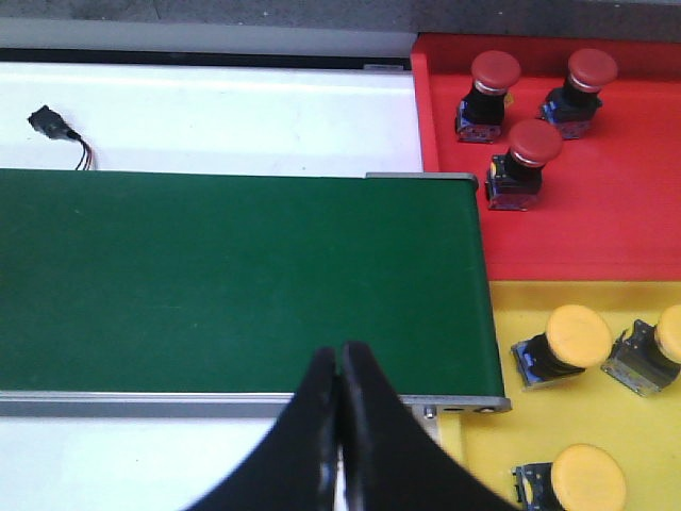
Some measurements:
Measured from the camera, the spot at pixel x=147, y=98 is 48.2 cm away.
The distance between the camera and the spot at pixel x=356, y=456 comes out to 7.6 cm.
The spot at pixel x=557, y=489 lies at a distance from the spot at pixel x=540, y=279 of about 14.7 cm.
The spot at pixel x=540, y=279 is at a depth of 37.2 cm.
Weighing the spot at pixel x=21, y=279 against the spot at pixel x=557, y=489 for camera distance, the nearer is the spot at pixel x=557, y=489.
Comparing the spot at pixel x=149, y=452 and the spot at pixel x=49, y=397, the smaller distance from the camera belongs to the spot at pixel x=49, y=397.
